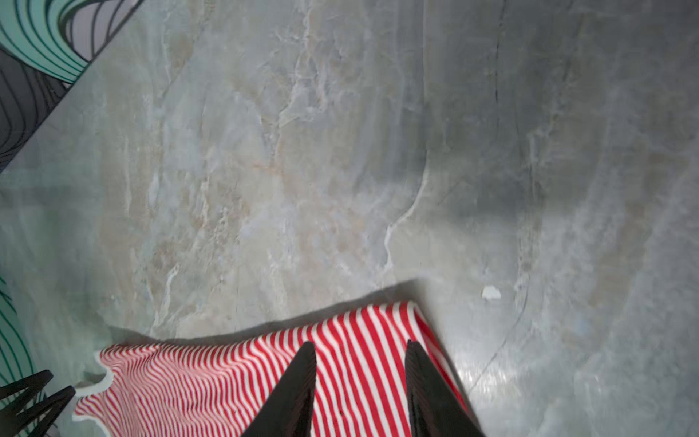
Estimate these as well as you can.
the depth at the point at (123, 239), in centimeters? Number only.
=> 26.3
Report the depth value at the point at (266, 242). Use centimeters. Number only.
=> 18.2
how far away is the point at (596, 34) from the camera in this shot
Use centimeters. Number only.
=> 9.6
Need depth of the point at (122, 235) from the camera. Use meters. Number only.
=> 0.263
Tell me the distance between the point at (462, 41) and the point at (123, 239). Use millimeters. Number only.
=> 349
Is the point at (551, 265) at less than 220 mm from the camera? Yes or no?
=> yes
